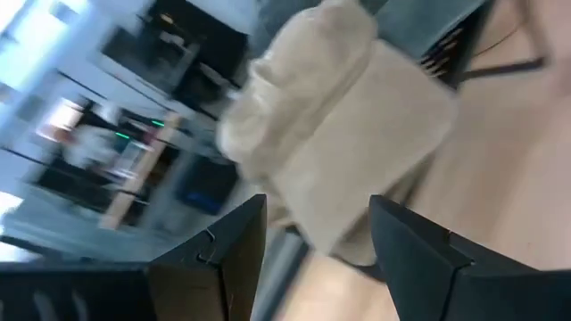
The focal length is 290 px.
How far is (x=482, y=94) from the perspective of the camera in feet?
1.279

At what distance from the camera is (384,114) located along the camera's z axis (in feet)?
0.648

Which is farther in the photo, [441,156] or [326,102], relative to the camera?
[441,156]

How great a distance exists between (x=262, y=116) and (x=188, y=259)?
0.183 meters

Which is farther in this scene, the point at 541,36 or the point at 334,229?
the point at 541,36

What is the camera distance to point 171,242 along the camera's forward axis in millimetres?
3674

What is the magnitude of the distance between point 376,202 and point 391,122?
0.106m

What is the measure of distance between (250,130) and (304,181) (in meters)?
0.065

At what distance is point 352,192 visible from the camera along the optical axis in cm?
20.2

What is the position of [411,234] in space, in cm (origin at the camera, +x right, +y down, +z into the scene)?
(3.3, 1.9, 7.7)

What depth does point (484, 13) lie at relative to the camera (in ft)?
0.849

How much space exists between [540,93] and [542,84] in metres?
0.013

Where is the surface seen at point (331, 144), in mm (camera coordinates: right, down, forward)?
(32, -14, 215)

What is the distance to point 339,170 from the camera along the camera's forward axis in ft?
0.688

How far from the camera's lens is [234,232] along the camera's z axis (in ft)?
0.253

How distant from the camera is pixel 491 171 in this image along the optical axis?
33.2cm

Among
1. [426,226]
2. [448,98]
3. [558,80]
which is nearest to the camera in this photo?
[426,226]
